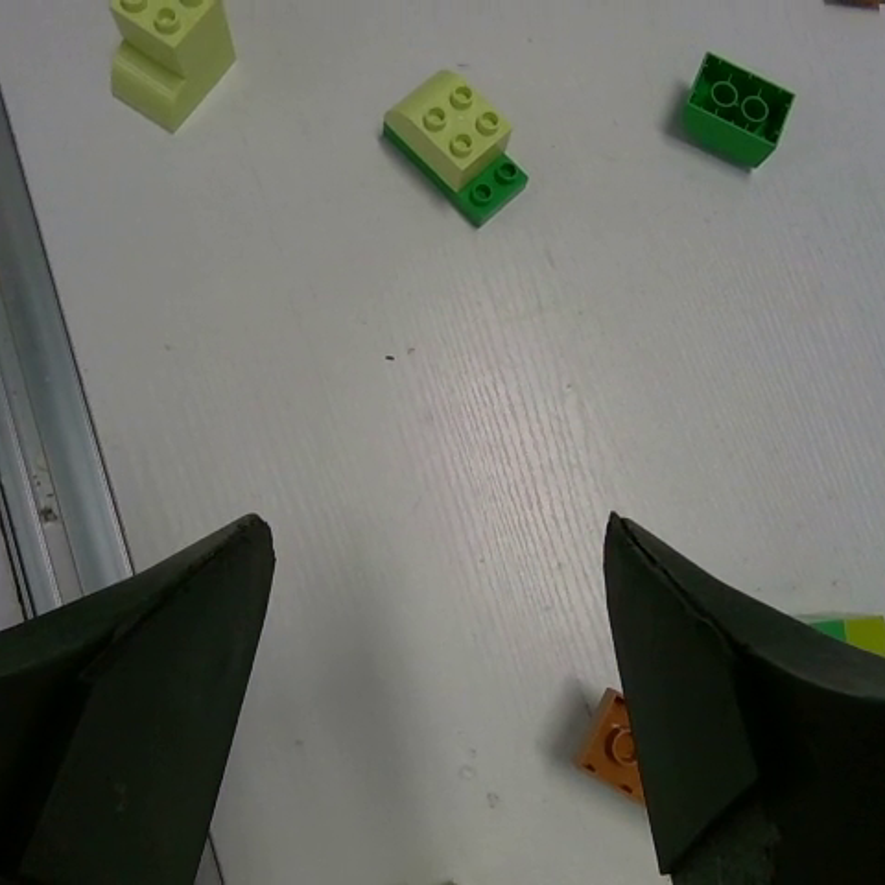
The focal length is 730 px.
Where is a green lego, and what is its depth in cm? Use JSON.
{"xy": [734, 111], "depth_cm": 34.3}
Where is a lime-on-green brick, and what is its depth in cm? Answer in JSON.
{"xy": [448, 124], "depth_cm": 30.7}
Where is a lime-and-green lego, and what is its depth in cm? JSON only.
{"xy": [177, 54], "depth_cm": 29.0}
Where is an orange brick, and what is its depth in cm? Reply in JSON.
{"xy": [607, 756], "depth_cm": 27.3}
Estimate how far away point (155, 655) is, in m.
0.095
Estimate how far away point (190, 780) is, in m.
0.107
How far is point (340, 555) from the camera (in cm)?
29.9
